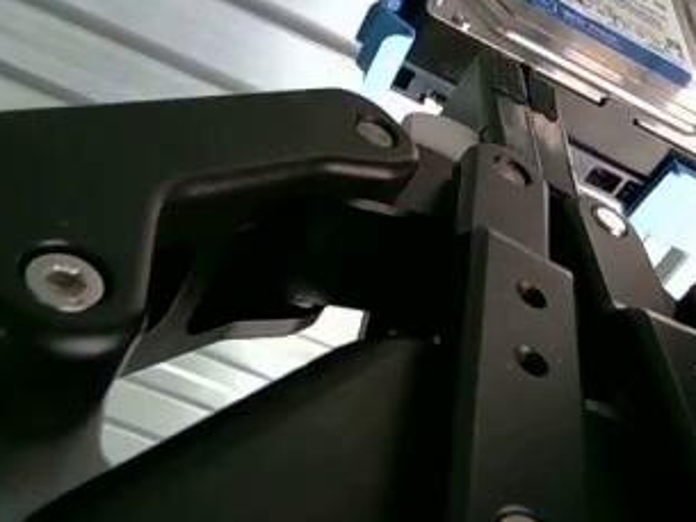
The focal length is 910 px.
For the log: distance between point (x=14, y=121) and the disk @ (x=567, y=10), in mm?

Approx. 171 mm

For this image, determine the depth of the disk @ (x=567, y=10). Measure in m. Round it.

Approx. 0.22 m

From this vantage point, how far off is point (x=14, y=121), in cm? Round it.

Approx. 9 cm

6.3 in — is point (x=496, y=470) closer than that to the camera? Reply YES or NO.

YES

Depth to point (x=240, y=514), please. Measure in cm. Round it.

Approx. 7 cm

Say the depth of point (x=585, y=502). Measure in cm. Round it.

Approx. 7 cm

